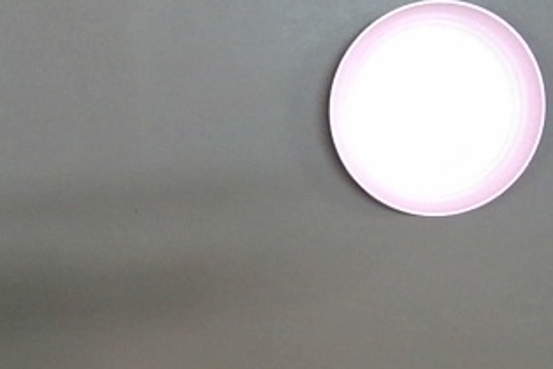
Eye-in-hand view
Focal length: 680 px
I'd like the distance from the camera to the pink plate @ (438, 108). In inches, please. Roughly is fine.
25 in

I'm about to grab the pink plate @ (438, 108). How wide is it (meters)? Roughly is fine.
0.20 m

